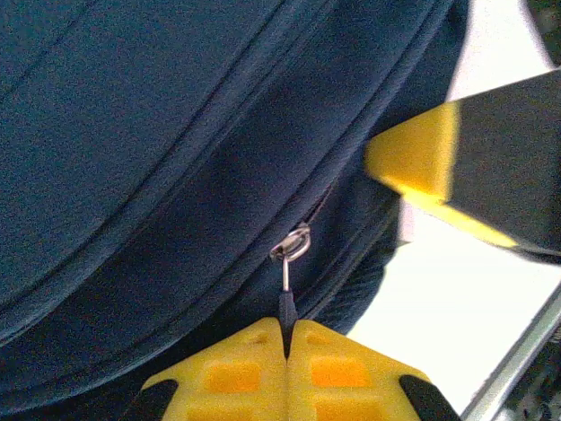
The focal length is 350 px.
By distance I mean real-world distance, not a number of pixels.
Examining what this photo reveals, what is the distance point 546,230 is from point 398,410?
8.7cm

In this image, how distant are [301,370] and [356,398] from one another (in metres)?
0.012

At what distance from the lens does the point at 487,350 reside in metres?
0.290

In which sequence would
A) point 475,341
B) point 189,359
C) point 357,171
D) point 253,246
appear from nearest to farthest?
point 189,359 → point 253,246 → point 357,171 → point 475,341

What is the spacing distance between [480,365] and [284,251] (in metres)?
0.272

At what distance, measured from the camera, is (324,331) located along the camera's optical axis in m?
0.083

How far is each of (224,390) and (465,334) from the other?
26.3 cm

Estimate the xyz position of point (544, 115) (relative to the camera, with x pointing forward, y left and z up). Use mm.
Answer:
(107, -82, 29)

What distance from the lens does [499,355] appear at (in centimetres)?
29.9

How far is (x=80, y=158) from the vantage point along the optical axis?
75 millimetres

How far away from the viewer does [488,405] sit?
0.977 feet

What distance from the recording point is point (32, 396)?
0.085 m

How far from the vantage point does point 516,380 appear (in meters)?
0.314

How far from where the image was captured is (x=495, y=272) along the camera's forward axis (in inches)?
11.23

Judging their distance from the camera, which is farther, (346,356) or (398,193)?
(398,193)

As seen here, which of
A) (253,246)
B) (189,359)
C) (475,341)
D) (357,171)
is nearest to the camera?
(189,359)

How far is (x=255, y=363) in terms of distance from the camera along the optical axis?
7.2cm

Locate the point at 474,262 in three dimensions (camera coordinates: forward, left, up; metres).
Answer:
(0.271, -0.150, -0.040)

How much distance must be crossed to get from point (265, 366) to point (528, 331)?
0.346 metres

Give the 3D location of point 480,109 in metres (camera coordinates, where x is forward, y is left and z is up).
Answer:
(0.112, -0.064, 0.032)

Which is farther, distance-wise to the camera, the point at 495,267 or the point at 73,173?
the point at 495,267

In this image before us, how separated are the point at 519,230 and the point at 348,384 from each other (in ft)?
0.251

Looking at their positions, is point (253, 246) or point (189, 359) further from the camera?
point (253, 246)
